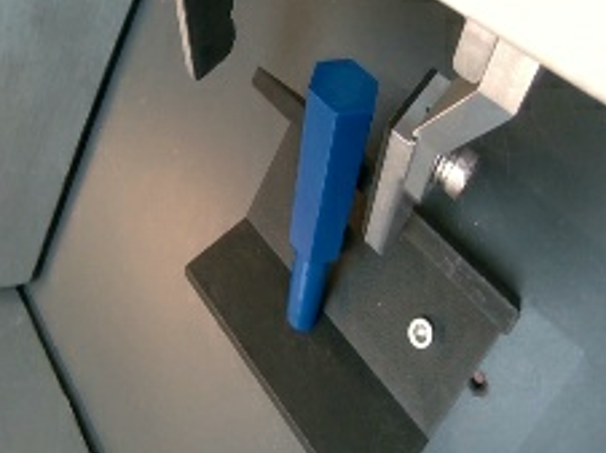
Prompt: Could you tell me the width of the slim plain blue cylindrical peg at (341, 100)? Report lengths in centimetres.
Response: 2.0 cm

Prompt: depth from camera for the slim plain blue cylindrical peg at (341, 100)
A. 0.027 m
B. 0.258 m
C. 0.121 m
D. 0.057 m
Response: C. 0.121 m

